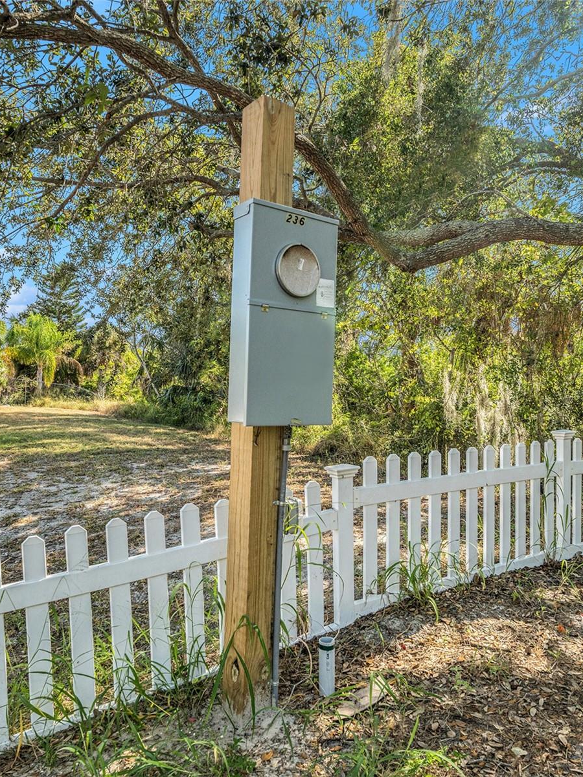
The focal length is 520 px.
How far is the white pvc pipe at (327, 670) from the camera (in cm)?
207.2
